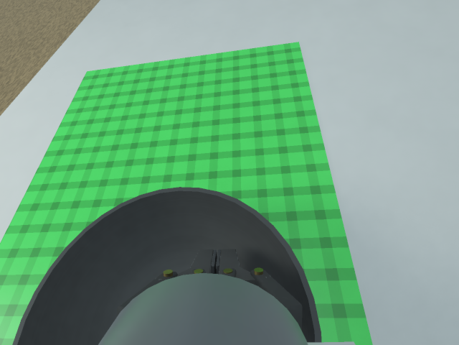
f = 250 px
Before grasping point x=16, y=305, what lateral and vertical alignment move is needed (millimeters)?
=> 154 left, 43 down
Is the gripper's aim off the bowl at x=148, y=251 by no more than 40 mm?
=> No
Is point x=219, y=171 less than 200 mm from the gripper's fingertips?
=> Yes
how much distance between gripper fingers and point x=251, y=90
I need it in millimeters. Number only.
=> 195
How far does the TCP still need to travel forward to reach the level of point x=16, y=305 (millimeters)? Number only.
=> 26
